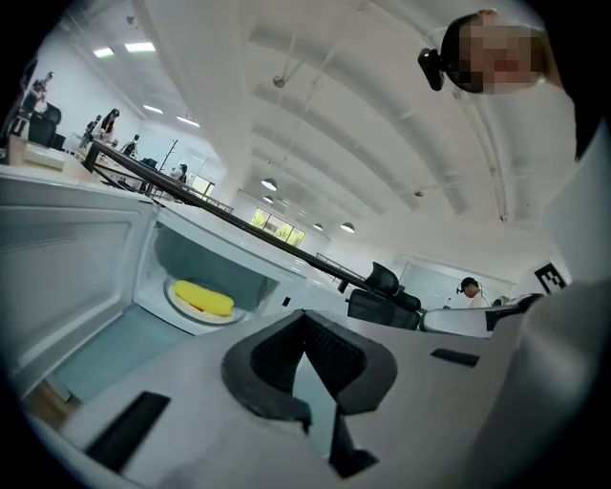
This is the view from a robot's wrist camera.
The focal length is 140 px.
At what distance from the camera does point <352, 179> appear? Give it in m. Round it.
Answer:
4.1 m
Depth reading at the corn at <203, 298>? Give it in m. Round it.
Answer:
0.3 m
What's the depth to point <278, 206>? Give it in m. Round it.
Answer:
6.4 m
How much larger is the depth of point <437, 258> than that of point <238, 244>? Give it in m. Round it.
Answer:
4.0 m
